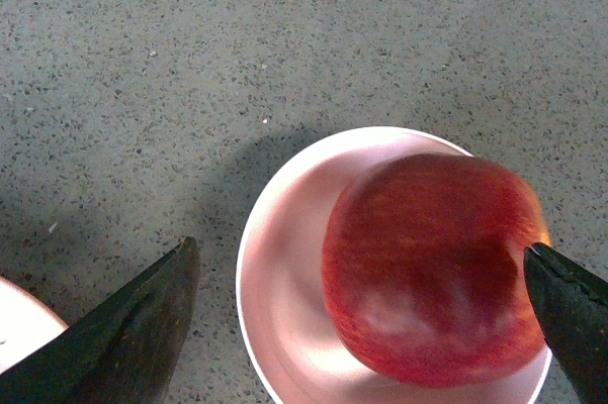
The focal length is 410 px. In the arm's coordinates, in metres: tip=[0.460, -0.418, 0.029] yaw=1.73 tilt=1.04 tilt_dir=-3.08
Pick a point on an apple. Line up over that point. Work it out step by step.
Apple: at (430, 232)
Spot straight below the gripper: (343, 270)
Gap right in the image ≈ 0.021 m
Gap up in the image ≈ 0.008 m
Image right, in the arm's axes = (cos(yaw), sin(yaw)) = (cos(1.73), sin(1.73)) = (-0.159, 0.987)
Image up, in the arm's axes = (-sin(yaw), cos(yaw)) = (-0.987, -0.159)
Move = gap right × image right + gap up × image up = 0.021 × (-0.159, 0.987) + 0.008 × (-0.987, -0.159) = (-0.011, 0.019) m
New position = tip + move = (0.460, -0.418) + (-0.011, 0.019) = (0.449, -0.399) m
Length of the move = √((-0.011)² + 0.019²) = 0.022 m
Lined up before the move (within 0.02 m)? 0.022 ≥ 0.02, so no
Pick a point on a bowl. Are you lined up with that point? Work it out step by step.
Bowl: at (302, 362)
Spot straight below the gripper: (343, 270)
Gap right in the image ≈ 0.000 m
Gap up in the image ≈ -0.019 m
Image right, in the arm's axes = (cos(yaw), sin(yaw)) = (cos(1.73), sin(1.73)) = (-0.159, 0.987)
Image up, in the arm's axes = (-sin(yaw), cos(yaw)) = (-0.987, -0.159)
Move = gap right × image right + gap up × image up = 0.000 × (-0.159, 0.987) + (-0.019) × (-0.987, -0.159) = (0.019, 0.003) m
New position = tip + move = (0.460, -0.418) + (0.019, 0.003) = (0.479, -0.415) m
Length of the move = √(0.019² + 0.003²) = 0.019 m
Lined up (within 0.02 m)? 0.019 < 0.02, so yes
